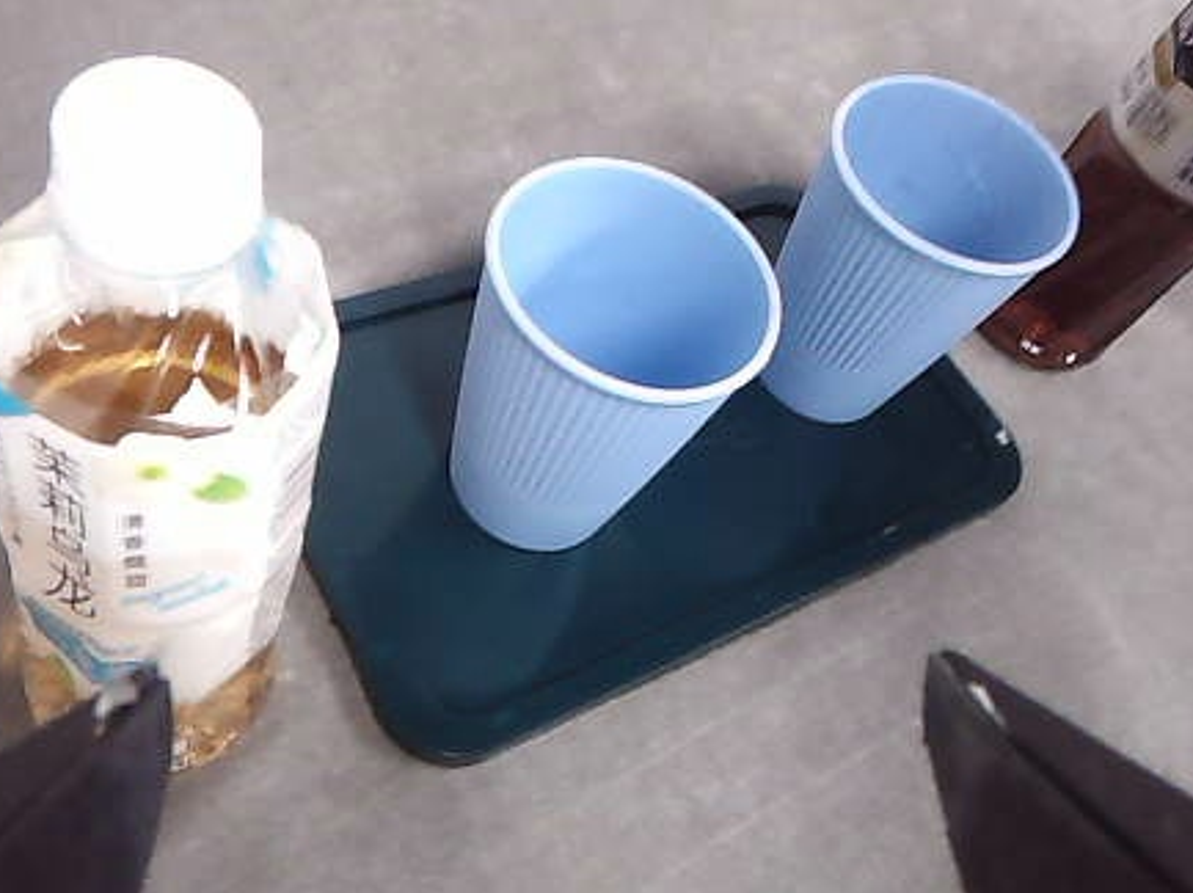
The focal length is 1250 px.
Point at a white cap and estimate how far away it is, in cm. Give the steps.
Pixel: (155, 180)
Endpoints: (154, 56), (154, 274)
Size in pixels = 274 − 56 = 218 px
Actual size ≈ 3.3 cm
Distance = focal length × actual size ÷ size in pixels = 1250 × 3.3 ÷ 218 = 18.9 cm
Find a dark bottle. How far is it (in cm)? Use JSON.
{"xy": [1172, 175], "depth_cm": 43.9}
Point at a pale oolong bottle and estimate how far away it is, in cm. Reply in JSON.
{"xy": [150, 318], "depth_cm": 20.4}
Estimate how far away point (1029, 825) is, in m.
0.098
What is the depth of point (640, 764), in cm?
37.8
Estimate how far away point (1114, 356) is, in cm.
53.8
